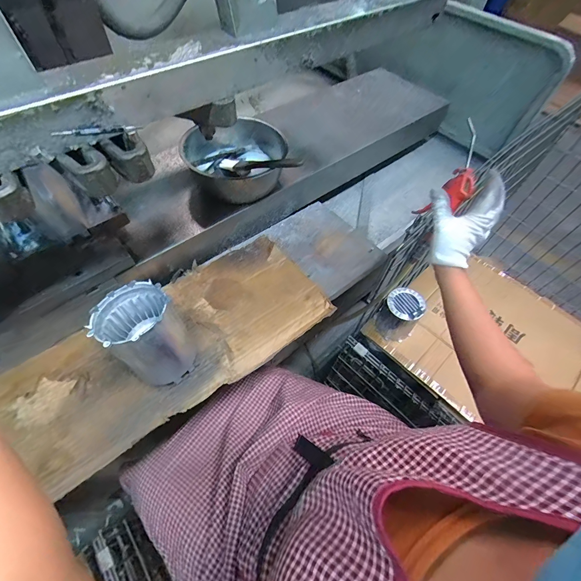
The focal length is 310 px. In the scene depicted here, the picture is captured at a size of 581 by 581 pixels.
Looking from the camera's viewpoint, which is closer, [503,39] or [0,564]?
[0,564]

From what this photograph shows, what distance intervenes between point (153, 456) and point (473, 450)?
0.56m

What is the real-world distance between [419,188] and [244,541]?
849mm

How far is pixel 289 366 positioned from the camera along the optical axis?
1267 millimetres

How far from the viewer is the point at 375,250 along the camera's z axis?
1.965 feet

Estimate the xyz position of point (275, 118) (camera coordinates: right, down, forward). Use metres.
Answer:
(-0.040, -0.455, 0.822)

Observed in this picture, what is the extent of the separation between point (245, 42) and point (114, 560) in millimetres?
899

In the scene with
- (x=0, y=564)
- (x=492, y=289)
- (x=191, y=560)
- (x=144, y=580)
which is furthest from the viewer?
(x=492, y=289)

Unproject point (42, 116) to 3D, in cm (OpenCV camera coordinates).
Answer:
(-19.0, -13.4, 23.8)

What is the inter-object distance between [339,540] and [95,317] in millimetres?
354

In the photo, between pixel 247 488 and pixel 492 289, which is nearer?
pixel 247 488

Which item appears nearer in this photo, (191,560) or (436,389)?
(191,560)

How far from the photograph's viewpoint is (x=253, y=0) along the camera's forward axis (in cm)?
30.6

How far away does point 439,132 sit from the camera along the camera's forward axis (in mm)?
901

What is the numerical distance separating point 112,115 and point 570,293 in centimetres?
164.7

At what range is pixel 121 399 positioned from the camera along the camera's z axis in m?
0.43

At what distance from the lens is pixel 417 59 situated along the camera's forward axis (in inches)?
33.39

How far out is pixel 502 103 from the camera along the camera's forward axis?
76.3 cm

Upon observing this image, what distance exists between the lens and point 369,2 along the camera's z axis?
391 millimetres

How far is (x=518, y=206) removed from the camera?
1188 mm

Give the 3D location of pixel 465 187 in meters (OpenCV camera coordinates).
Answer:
(0.294, -0.174, 0.521)

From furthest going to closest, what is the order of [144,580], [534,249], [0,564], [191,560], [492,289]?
[534,249], [492,289], [144,580], [191,560], [0,564]

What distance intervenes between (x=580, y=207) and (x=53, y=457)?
5.117 ft
